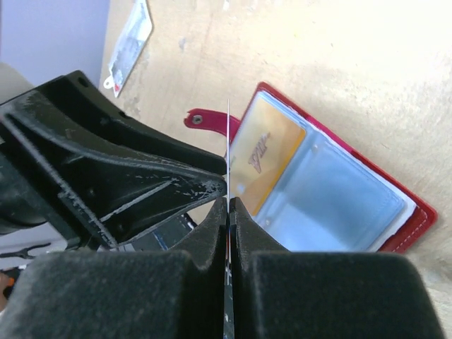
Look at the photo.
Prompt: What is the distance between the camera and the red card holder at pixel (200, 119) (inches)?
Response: Close to 9.7in.

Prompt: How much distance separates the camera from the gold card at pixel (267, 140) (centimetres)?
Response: Its depth is about 22.2cm.

